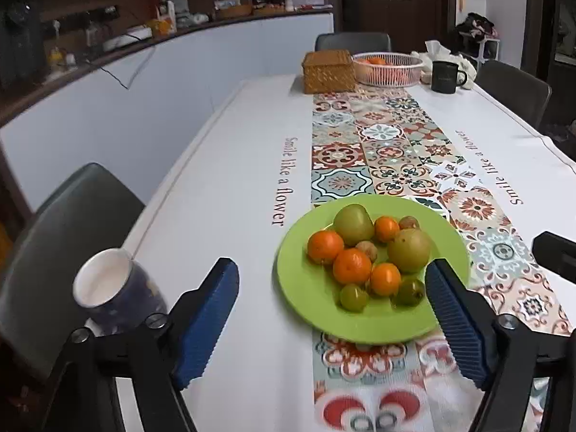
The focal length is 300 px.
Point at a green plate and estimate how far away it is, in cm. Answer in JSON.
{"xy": [310, 288], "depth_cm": 29.6}
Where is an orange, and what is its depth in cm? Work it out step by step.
Position in the image: (352, 264)
Edge pixels: (332, 266), (370, 266)
Size in the image = 370 - 332 = 38 px
True size ≈ 3.9 cm
Depth = focal length * true size / size in the image = 300 * 3.9 / 38 = 30.8 cm
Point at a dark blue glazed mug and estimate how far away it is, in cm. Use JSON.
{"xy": [112, 286], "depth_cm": 21.9}
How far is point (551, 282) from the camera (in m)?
0.279
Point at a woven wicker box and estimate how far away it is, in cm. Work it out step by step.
Position in the image: (328, 70)
Edge pixels: (303, 73), (353, 69)
Size in the image = sqrt((353 - 303)^2 + (73 - 69)^2) = 50 px
True size ≈ 15.0 cm
Depth = focal length * true size / size in the image = 300 * 15.0 / 50 = 90.0 cm
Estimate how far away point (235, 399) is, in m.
0.205
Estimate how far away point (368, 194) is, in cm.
41.1
